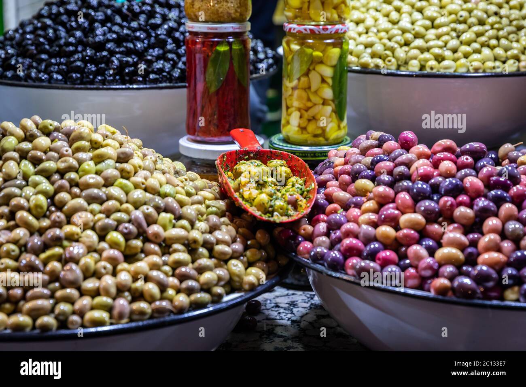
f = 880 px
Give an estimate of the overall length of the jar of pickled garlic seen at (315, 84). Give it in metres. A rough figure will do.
Roughly 0.13 metres.

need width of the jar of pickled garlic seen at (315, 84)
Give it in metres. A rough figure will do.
Roughly 0.07 metres.

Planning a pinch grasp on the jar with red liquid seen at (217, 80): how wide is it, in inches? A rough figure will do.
Roughly 3 inches.

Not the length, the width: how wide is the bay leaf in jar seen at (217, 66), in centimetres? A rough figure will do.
Roughly 2 centimetres.

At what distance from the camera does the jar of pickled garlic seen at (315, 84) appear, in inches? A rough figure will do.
Roughly 38 inches.

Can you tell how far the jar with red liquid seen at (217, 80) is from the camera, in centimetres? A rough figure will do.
Roughly 98 centimetres.

